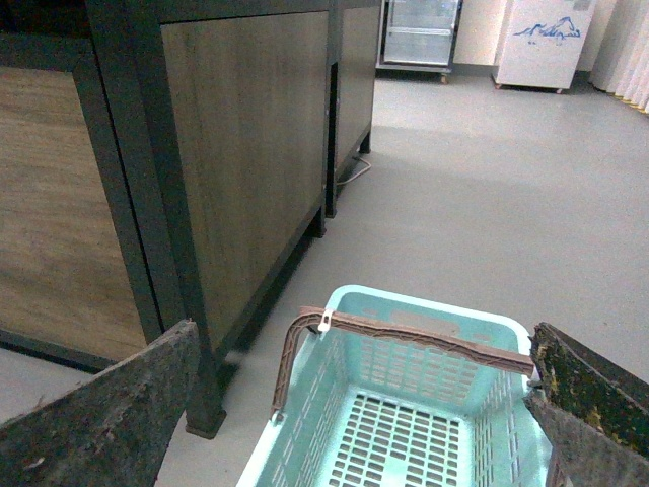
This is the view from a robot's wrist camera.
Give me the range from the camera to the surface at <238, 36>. The camera is separated from the surface at <238, 36> by 51.2 centimeters.
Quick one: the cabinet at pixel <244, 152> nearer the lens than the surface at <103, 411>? No
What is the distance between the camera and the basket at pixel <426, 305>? Looking through the camera, the basket at pixel <426, 305> is about 60.2 centimeters away.
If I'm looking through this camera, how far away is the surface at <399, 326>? Seen from the camera, the surface at <399, 326> lies at a depth of 39.4 centimeters.
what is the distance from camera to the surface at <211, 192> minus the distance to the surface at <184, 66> The range offset of the surface at <211, 192> beyond the surface at <184, 66> is 9.7 centimeters.
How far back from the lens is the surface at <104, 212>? Seen from the camera, the surface at <104, 212> lies at a depth of 46.0 centimeters.
